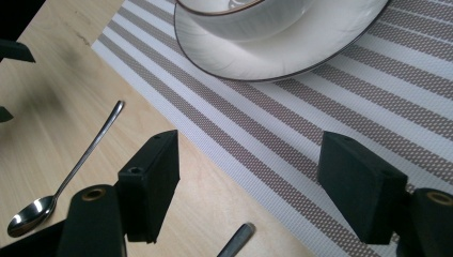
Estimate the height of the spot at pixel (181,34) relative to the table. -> 30 mm
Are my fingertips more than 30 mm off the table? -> Yep
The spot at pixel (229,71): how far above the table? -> 17 mm
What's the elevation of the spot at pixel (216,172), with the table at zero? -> 0 mm
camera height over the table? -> 174 mm
